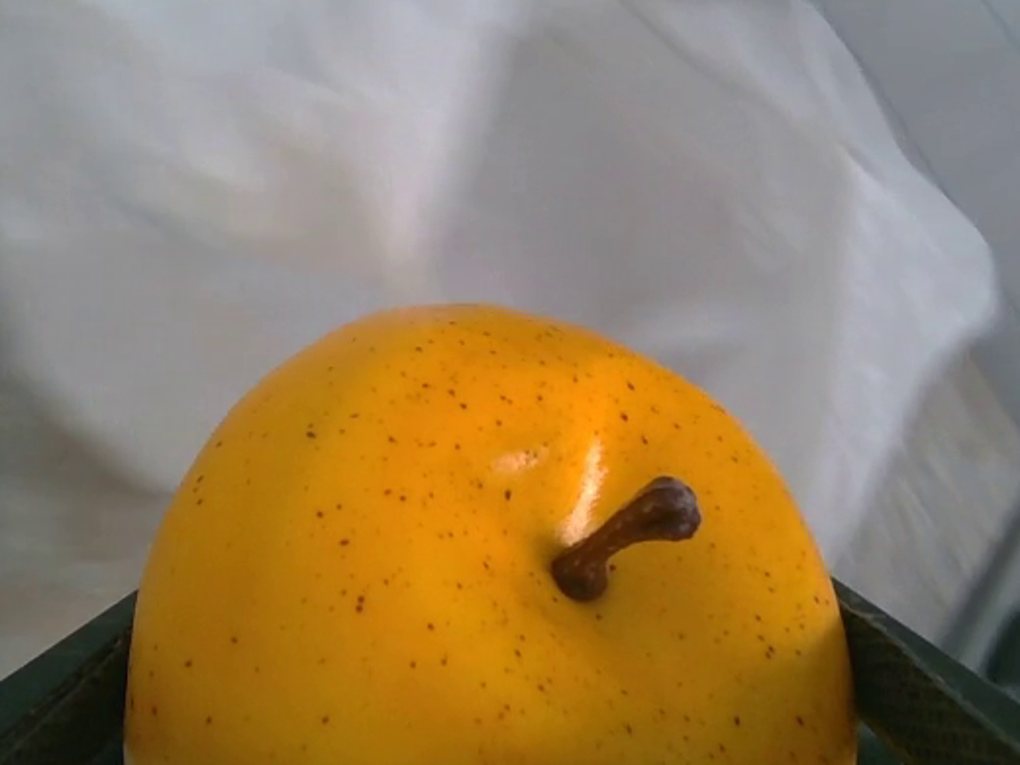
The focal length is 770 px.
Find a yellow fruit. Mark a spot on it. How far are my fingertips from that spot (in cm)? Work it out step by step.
Where the fingertips would meet: at (486, 621), depth ≈ 9.6 cm
Yellow fruit: at (489, 569), depth ≈ 6.8 cm
Ahead = object depth - fingertip depth = 6.8 - 9.6 = -2.8 cm
Right of the fingertips ≈ 0.0 cm
Down from the fingertips ≈ -1.4 cm
Straight-line distance = √(ahead² + right² + down²) = √((-2.8)² + 0.0² + (-1.4)²) = 3.1 cm
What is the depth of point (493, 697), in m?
0.061
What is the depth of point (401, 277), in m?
0.301
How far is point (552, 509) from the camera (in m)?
0.075
